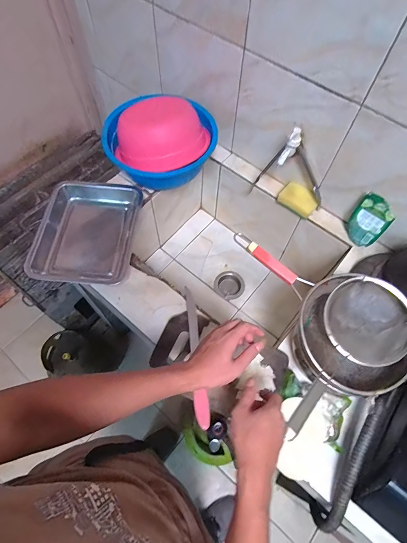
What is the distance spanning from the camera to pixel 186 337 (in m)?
0.70

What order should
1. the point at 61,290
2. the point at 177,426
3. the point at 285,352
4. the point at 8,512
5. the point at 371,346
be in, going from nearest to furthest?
the point at 8,512
the point at 371,346
the point at 285,352
the point at 61,290
the point at 177,426

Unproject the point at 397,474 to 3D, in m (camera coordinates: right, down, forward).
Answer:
(0.323, 0.338, 0.511)

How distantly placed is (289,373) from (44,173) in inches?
49.29

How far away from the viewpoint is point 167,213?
1.04 m

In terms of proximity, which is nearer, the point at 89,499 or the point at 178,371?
the point at 89,499

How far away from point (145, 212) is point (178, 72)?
0.42 m

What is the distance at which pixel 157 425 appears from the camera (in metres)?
1.31

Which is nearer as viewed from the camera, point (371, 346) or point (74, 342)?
point (371, 346)

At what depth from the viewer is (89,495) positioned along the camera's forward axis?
31.1cm

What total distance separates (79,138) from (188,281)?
0.87 m

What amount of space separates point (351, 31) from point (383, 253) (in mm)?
502

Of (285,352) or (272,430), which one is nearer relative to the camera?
(272,430)

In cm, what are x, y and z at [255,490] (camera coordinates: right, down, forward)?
(6.5, 27.2, 38.0)

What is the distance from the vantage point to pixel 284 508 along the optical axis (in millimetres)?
1202

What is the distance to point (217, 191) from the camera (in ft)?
3.47

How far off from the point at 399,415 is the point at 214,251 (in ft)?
2.40

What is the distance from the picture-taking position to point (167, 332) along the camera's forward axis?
699 mm

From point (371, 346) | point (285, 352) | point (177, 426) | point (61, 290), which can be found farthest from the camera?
point (177, 426)

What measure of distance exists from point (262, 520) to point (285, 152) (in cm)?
71.6

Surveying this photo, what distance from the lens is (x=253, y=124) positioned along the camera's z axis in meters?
0.84

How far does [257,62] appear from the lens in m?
0.72

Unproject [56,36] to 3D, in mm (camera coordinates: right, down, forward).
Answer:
(-541, -864, 1129)
